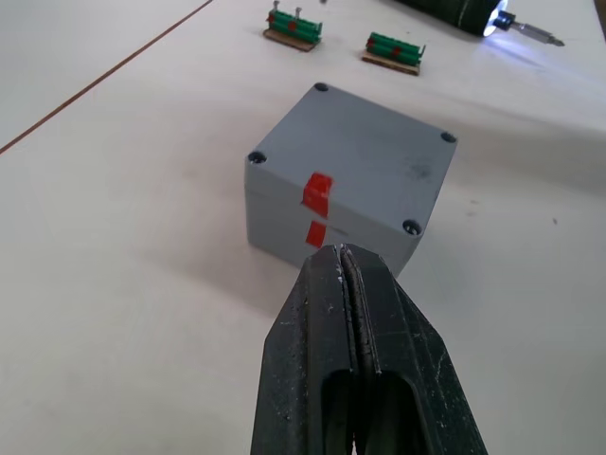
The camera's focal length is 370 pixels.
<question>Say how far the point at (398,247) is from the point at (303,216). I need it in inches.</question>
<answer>~1.6 in</answer>
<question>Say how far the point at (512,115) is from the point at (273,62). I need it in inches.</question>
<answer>~7.8 in</answer>
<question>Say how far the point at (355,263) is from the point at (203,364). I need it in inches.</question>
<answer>~4.2 in</answer>
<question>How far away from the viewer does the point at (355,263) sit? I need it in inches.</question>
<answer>~3.1 in</answer>
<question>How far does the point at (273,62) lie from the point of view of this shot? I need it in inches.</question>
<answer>~11.8 in</answer>
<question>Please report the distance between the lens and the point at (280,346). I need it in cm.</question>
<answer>~6.4 cm</answer>
